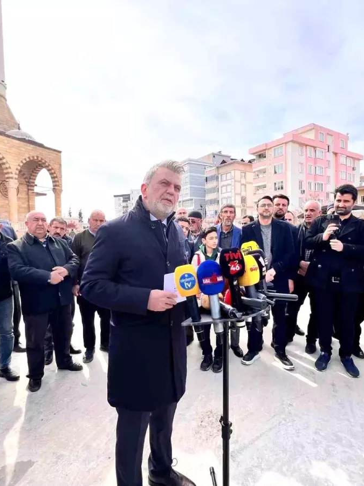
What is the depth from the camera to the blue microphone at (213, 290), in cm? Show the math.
Edge pixels: (204, 260), (222, 332)
Physical size across the view ~ 35.3 cm
Size in pixels = sqrt((222 - 204)**2 + (332 - 260)**2) = 74 px
Focal length ~ 270 px
Depth = focal length * physical size / size in pixels = 270 * 35.3 / 74 = 128.8 cm
